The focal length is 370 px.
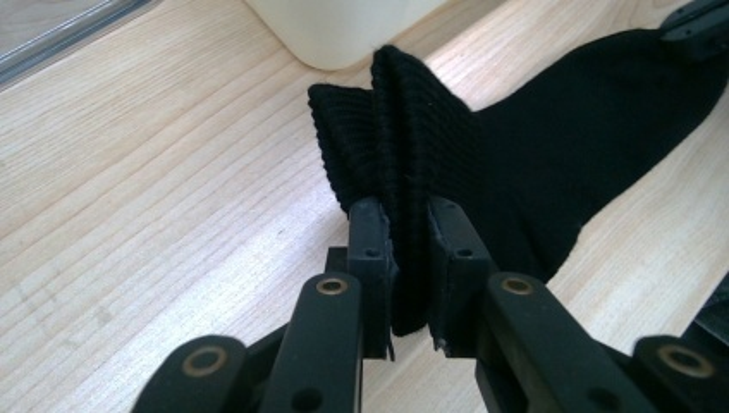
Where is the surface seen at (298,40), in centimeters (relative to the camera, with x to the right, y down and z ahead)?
(-3.4, -8.6, 19.1)

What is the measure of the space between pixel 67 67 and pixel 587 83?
0.288 meters

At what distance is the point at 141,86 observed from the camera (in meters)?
0.198

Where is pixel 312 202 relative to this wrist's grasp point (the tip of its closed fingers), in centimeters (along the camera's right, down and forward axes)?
(-3.6, -1.0, 7.7)

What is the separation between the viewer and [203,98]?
7.86 inches

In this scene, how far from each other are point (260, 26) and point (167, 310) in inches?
6.35

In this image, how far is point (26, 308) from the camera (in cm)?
16.5

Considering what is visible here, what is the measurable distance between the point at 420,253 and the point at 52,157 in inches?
7.69

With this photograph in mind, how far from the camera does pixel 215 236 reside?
18.2cm

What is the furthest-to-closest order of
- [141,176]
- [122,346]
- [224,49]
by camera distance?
[224,49] → [141,176] → [122,346]

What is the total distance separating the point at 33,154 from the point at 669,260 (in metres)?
0.335

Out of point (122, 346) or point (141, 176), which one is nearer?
point (122, 346)

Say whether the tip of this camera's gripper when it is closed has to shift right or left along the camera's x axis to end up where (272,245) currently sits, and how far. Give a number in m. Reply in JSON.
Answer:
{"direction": "left", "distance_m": 0.055}

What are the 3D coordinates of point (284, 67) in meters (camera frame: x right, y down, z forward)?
(-0.045, -0.078, 0.210)

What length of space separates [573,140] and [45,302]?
0.275m

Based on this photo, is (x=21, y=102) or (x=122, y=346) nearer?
(x=122, y=346)

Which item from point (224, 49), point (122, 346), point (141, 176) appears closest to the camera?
point (122, 346)

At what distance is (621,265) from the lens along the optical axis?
0.198 meters

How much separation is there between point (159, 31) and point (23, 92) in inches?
2.91

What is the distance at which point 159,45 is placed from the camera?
20.6cm

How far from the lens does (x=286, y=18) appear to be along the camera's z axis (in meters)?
0.186

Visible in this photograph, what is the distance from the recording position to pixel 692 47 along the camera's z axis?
0.648ft

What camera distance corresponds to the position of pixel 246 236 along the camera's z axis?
0.183 metres

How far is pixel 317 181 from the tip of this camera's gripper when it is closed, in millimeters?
90

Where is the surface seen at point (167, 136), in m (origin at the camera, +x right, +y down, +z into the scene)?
(-0.102, -0.036, 0.192)

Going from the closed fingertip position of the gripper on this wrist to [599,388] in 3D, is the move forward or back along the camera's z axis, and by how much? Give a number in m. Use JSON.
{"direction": "back", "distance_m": 0.066}
